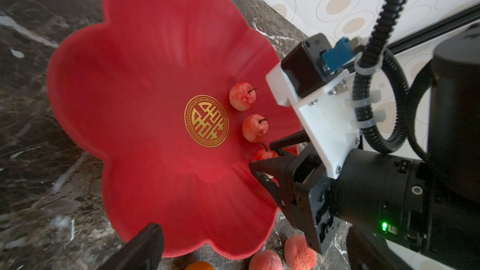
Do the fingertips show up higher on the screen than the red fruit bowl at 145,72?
No.
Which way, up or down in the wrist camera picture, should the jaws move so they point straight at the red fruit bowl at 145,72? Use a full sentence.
For the fingers to point right at the red fruit bowl at 145,72, the wrist-cam view says move up.
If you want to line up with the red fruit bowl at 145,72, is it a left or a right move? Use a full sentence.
Aligning the TCP with the red fruit bowl at 145,72 requires a shift to the left.
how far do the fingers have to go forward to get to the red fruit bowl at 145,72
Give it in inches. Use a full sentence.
The approach depth from the fingertips to the red fruit bowl at 145,72 is about 4.7 inches.
